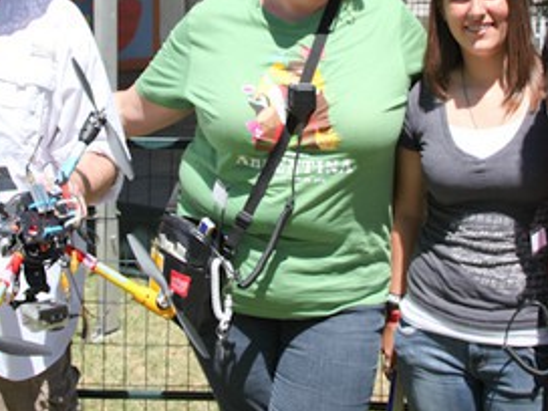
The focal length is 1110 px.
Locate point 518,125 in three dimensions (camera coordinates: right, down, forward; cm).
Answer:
(55, -18, 257)

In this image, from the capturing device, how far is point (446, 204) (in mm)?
2594

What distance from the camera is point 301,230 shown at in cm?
256

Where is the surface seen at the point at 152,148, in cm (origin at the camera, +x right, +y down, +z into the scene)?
(-38, -18, 344)

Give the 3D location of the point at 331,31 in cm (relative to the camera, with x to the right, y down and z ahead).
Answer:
(14, -41, 262)

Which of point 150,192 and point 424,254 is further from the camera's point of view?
point 150,192

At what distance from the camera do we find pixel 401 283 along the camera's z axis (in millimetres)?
2757

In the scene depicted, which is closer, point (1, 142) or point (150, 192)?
point (1, 142)

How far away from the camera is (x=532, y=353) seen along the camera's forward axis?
256 cm

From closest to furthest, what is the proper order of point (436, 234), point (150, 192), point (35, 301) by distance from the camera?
1. point (35, 301)
2. point (436, 234)
3. point (150, 192)

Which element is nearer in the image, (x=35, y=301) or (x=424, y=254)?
(x=35, y=301)

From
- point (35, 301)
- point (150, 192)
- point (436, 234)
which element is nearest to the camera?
point (35, 301)

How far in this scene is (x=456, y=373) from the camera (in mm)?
2605

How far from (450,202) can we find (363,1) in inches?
21.3

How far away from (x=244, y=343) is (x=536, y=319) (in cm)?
66

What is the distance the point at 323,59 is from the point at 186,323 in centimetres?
69

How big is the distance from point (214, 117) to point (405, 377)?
0.76 m

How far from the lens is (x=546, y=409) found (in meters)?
2.57

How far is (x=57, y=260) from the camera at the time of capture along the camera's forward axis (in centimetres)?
224

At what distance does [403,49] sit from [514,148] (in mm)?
376

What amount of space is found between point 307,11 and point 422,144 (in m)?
0.42

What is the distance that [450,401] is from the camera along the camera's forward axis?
8.54ft

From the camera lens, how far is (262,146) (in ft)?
8.38
